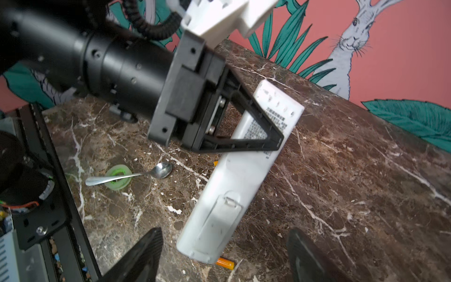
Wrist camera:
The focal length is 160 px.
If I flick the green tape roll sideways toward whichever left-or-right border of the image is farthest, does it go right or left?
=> right
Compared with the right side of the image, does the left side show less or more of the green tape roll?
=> more
